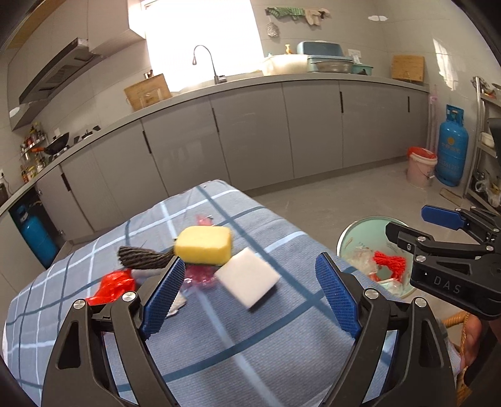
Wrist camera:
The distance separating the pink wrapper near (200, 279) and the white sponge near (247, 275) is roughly 67 mm.
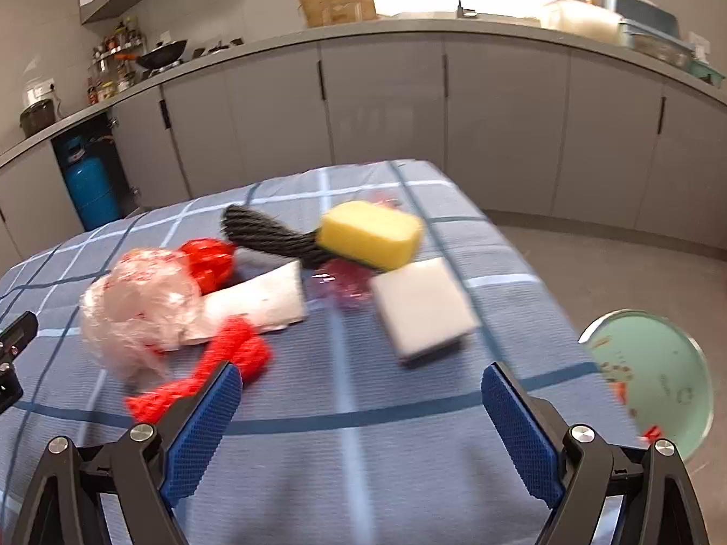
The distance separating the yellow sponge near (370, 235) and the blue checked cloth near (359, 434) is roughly 130 mm.
